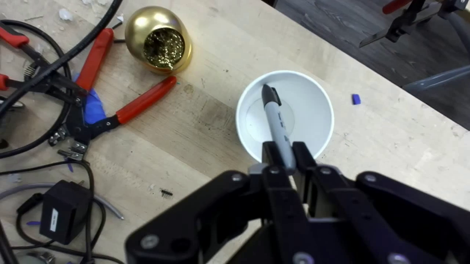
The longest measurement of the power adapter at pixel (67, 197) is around 7.5 cm.
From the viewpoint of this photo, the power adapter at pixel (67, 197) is 30.2 cm away.
